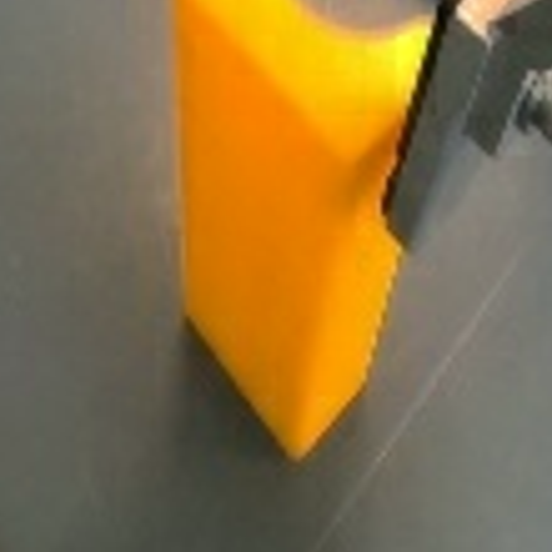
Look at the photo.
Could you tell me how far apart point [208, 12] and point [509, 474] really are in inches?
5.1
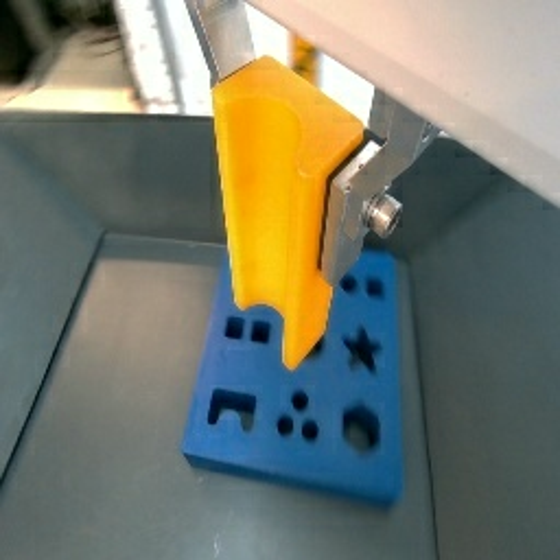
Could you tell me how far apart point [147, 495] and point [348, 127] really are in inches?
15.5
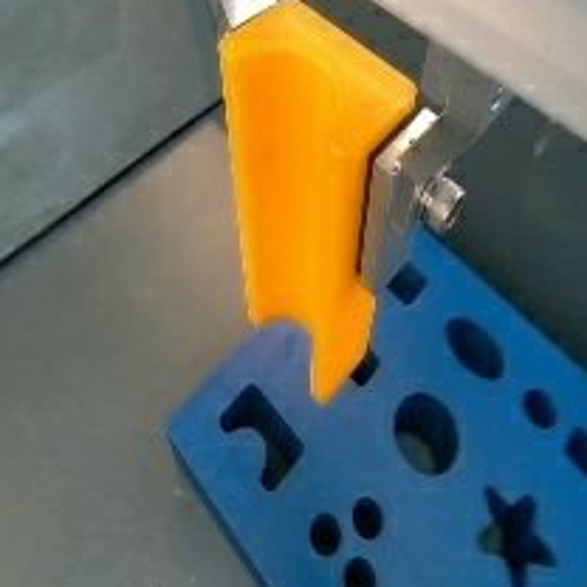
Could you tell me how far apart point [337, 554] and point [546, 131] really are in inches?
10.4
